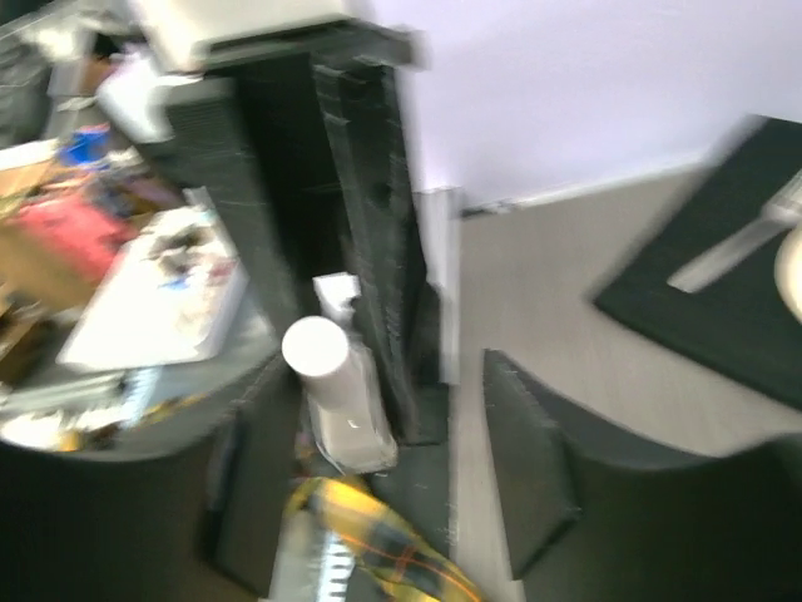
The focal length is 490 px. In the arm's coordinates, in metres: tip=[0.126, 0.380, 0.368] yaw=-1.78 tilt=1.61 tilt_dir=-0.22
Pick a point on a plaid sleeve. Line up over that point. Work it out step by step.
Plaid sleeve: pixel (410, 571)
Going straight down, the gripper lands at: (408, 383)
Offset right in the image ≈ -0.095 m
Offset up in the image ≈ 0.017 m, after correcting for the viewing angle (in raw pixels, the point is below the landing spot)
Image right, in the arm's axes = (cos(yaw), sin(yaw)) = (cos(-1.78), sin(-1.78)) = (-0.208, -0.978)
Image up, in the arm's axes = (-sin(yaw), cos(yaw)) = (0.978, -0.208)
Move = offset right * image right + offset up * image up = -0.095 * (-0.208, -0.978) + 0.017 * (0.978, -0.208) = (0.036, 0.089) m
New position = tip + move = (0.126, 0.380) + (0.036, 0.089) = (0.162, 0.469) m
Length of the move = sqrt(0.036^2 + 0.089^2) = 0.096 m
Lined up to begin with (within 0.02 m)? 0.096 >= 0.02, so no
